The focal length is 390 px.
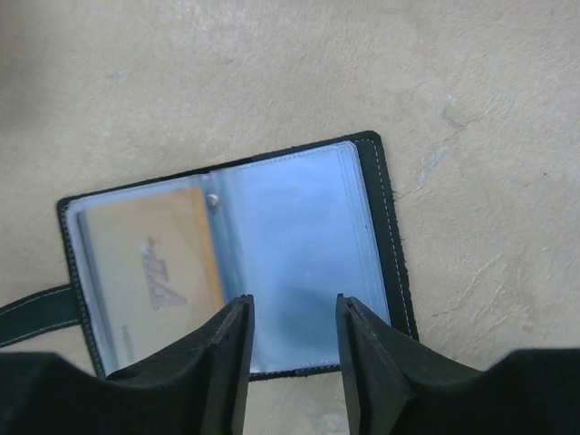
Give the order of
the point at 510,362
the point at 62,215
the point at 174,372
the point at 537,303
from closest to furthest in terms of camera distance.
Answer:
the point at 510,362 < the point at 174,372 < the point at 537,303 < the point at 62,215

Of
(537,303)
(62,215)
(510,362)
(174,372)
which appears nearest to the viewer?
(510,362)

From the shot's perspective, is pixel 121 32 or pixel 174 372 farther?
pixel 121 32

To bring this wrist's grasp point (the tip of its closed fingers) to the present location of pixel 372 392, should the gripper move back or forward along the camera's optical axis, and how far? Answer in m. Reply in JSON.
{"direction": "back", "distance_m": 0.067}

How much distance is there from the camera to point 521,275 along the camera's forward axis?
6.76 inches

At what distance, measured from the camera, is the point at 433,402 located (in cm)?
4.6

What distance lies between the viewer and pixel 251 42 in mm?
180

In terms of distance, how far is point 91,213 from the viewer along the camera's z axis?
0.585 feet

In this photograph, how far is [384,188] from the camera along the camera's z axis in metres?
0.172

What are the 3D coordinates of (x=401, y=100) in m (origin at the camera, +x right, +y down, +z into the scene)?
(0.050, -0.052, 0.173)

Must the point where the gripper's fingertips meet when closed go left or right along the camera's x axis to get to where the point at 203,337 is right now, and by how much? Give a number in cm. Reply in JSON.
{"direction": "left", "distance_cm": 2.4}

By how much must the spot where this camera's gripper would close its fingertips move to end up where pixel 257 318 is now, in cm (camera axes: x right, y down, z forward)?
(-1.7, 1.8, 3.3)

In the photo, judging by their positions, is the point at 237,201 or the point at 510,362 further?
the point at 237,201

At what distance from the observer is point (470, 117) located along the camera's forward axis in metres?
0.170

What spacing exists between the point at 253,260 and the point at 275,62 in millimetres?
90

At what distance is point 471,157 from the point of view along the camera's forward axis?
17.1 centimetres

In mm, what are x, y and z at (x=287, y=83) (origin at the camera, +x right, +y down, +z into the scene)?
(-1, -61, 179)

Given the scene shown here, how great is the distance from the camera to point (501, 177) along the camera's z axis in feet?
0.558

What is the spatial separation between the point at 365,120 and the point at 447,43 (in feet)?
0.157

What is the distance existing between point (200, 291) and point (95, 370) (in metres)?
0.076

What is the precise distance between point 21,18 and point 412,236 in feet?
0.703

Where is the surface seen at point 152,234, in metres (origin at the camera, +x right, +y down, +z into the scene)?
(-0.061, 0.007, 0.176)

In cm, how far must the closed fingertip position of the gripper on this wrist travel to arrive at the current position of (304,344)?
4.3

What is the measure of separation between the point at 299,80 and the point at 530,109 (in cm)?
10.2

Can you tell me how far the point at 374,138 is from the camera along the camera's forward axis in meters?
0.171

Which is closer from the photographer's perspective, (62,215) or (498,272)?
(498,272)

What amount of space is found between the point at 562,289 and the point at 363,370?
13.0 cm
